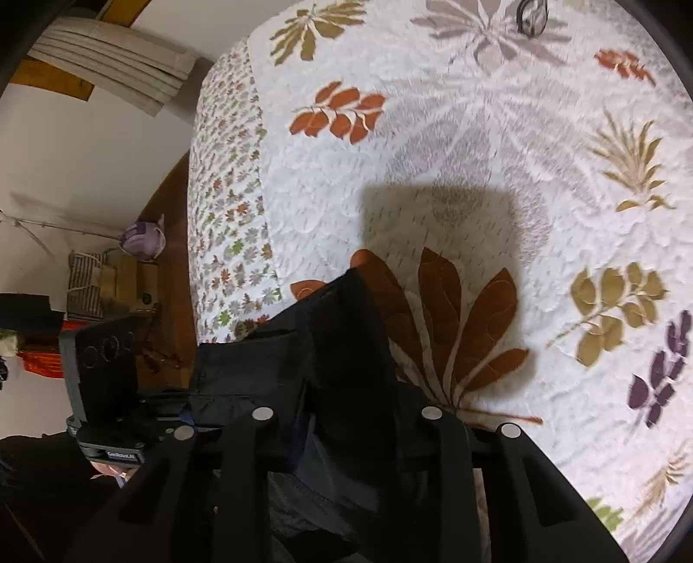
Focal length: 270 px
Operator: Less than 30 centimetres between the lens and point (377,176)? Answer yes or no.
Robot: yes
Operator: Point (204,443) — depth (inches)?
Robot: 2.4
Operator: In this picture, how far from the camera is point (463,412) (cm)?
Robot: 13.2
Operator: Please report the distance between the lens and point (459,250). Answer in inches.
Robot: 5.5
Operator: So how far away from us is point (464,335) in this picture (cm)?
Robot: 13.6
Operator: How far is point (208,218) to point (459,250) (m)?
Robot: 0.232
